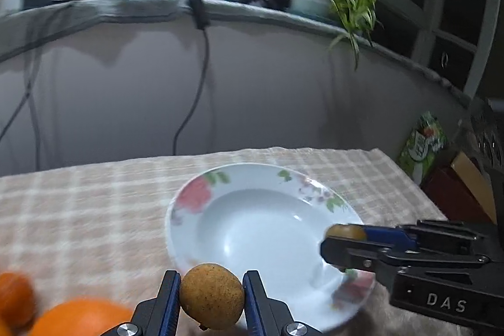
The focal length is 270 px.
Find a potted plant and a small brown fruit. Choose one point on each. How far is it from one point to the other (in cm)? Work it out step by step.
Potted plant: at (350, 2), depth ~ 30.1 cm
Small brown fruit: at (211, 294), depth ~ 10.6 cm
Gap in the image plane ~ 43.3 cm
Depth gap = 30.1 - 10.6 = 19.5 cm
Distance = sqrt(gap in the image plane**2 + depth gap**2) = sqrt(43.3**2 + 19.5**2) = 47.5 cm
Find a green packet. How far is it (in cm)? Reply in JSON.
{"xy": [427, 139], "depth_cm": 60.1}
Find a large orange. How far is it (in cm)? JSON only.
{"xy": [74, 322], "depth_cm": 11.0}
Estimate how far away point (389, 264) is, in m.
0.118
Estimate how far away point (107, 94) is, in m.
0.383
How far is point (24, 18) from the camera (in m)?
0.242
